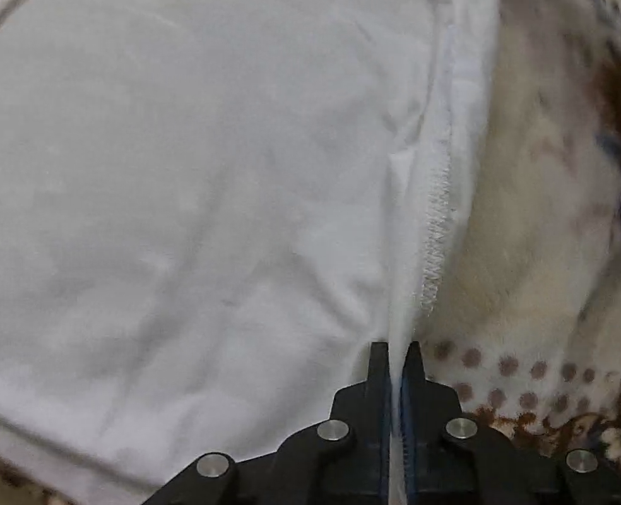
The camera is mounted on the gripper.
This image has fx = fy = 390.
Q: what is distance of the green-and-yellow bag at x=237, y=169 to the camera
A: I don't see a green-and-yellow bag.
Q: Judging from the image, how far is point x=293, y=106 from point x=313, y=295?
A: 9.4 centimetres
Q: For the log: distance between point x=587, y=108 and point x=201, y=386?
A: 26.6 centimetres
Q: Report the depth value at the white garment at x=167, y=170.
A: 18.2 centimetres
